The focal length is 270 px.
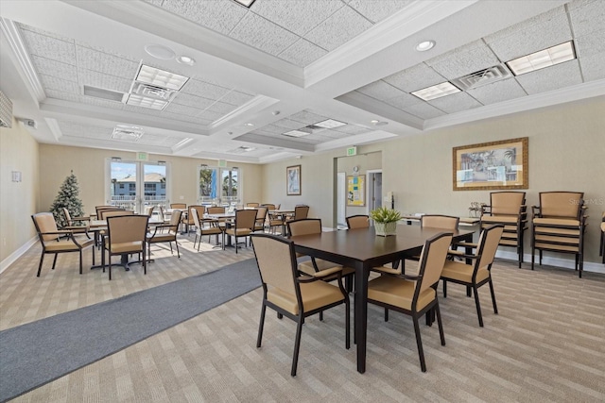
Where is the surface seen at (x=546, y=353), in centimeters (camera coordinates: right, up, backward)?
(187, -117, -209)

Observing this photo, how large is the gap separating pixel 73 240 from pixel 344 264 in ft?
14.2

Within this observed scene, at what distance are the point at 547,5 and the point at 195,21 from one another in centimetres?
309

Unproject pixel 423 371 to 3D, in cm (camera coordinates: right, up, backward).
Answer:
(83, -117, -188)

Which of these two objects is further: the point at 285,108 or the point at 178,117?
the point at 178,117

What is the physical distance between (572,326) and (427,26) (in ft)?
10.0

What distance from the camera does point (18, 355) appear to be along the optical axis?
2061mm

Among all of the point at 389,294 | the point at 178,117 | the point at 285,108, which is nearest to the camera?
the point at 389,294

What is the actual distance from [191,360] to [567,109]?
646cm

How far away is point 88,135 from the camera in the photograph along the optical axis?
752 cm

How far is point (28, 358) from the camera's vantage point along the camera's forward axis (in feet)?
6.65

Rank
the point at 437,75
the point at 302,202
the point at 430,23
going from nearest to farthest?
1. the point at 430,23
2. the point at 437,75
3. the point at 302,202

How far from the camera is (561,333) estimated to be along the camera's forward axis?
7.82ft

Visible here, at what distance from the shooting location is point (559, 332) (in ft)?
7.88

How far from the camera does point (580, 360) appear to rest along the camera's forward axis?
2006 mm

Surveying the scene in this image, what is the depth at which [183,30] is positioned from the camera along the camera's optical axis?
2.73m

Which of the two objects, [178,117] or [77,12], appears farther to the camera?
[178,117]

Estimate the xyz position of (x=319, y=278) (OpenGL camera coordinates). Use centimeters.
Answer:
(12, -58, -203)

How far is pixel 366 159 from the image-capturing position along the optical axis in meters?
10.0

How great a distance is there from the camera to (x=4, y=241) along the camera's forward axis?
4504 millimetres

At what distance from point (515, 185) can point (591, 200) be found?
40.0 inches

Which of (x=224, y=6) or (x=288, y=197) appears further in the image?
(x=288, y=197)

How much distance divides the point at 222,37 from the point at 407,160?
525 centimetres
